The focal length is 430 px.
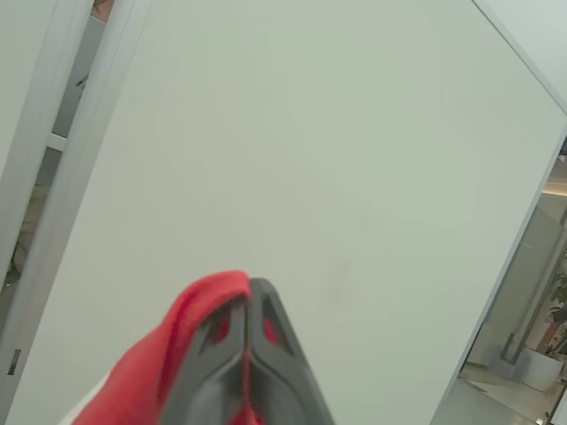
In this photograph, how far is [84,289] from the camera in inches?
20.75

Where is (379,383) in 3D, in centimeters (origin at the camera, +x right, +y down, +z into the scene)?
(20.7, 36.9, 92.9)

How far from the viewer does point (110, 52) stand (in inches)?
19.20

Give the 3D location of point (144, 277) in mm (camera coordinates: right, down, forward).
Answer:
(-190, 90, 573)

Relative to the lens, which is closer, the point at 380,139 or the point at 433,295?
the point at 380,139

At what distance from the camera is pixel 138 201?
548mm

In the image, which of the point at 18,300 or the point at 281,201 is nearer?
the point at 18,300

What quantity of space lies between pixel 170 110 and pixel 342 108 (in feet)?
0.912

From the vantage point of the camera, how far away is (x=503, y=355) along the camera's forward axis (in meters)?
4.046

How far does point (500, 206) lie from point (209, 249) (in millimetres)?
734

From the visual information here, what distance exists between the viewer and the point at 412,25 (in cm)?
74.9

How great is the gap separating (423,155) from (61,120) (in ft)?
2.052

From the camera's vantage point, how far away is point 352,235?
78.4 cm

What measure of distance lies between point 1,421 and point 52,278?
20.2 centimetres

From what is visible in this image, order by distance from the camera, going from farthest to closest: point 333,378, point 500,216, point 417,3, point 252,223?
1. point 500,216
2. point 333,378
3. point 417,3
4. point 252,223

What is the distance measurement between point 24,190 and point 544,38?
1006mm

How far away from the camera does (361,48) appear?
694mm

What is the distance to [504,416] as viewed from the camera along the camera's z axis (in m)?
3.117

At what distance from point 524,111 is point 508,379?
12.815 feet

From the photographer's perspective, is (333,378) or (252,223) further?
(333,378)

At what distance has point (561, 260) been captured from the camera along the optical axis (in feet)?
12.988

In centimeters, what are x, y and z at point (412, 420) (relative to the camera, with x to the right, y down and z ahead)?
(31.0, 50.0, 103.3)

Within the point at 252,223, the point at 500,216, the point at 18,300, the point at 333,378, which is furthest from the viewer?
the point at 500,216
